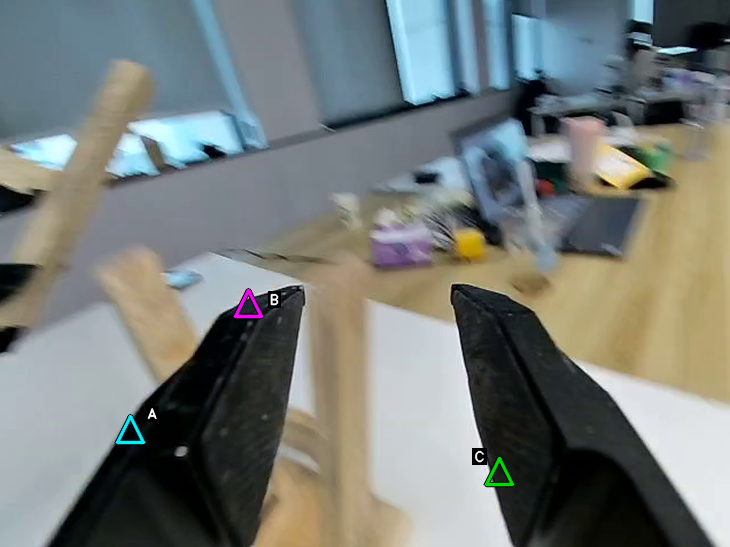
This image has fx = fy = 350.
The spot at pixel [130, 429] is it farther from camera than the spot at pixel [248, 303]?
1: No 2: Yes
1

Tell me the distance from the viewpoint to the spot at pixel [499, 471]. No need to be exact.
3 in

